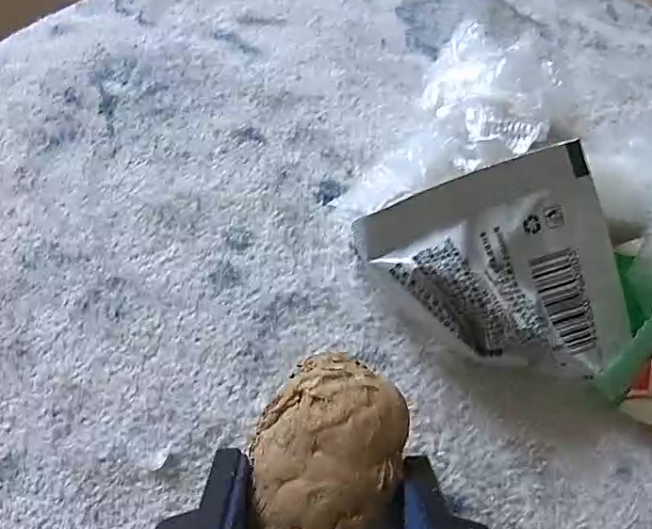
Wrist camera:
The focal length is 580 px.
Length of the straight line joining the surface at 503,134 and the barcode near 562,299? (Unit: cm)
Estimated: 4.5 cm.
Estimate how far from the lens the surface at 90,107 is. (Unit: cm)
Estimated at 19.9 cm.
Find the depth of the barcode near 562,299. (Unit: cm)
The camera is 13.4 cm from the barcode near 562,299.
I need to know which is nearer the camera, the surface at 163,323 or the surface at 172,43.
The surface at 163,323.
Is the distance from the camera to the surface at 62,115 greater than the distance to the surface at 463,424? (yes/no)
yes
